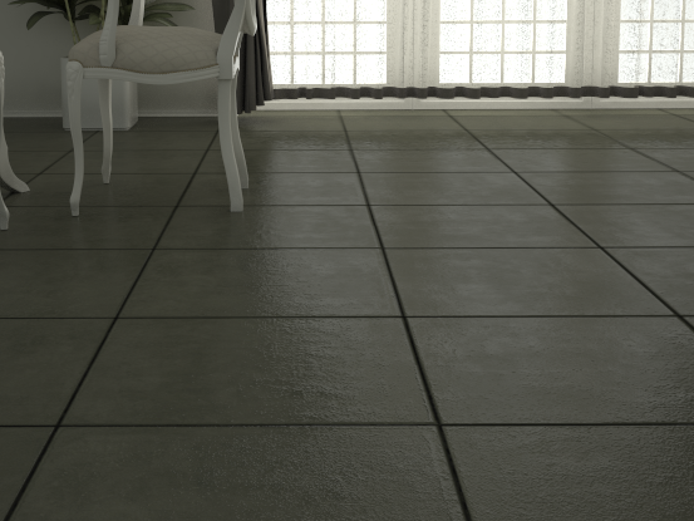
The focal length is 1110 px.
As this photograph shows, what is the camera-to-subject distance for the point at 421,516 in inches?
60.3

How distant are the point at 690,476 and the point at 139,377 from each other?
3.10ft

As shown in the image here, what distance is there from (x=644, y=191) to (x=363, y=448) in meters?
2.36

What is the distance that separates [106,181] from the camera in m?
3.91

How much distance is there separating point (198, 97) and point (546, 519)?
15.2ft

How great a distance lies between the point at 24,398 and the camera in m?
1.92

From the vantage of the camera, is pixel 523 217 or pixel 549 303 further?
pixel 523 217

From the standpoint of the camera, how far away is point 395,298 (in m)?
2.54

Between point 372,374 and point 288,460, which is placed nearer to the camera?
point 288,460

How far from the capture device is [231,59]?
335 centimetres

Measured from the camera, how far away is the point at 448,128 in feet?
17.7

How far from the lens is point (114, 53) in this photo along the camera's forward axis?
326 centimetres

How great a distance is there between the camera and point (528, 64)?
5.81 meters

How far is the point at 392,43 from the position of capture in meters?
5.84

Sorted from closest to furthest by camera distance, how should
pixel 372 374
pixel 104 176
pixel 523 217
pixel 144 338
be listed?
pixel 372 374 → pixel 144 338 → pixel 523 217 → pixel 104 176

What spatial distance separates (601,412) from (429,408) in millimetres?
283

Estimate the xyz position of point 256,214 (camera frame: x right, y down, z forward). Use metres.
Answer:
(-0.28, -0.14, 3.42)

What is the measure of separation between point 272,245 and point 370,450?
4.42 feet

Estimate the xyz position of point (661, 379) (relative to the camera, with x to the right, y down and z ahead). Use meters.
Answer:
(0.56, 0.21, 2.05)

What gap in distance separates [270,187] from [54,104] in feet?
8.06

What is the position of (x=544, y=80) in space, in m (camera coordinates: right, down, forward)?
(1.04, -0.95, 5.84)

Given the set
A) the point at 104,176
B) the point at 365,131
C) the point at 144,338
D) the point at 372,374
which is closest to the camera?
the point at 372,374

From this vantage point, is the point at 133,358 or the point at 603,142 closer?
the point at 133,358
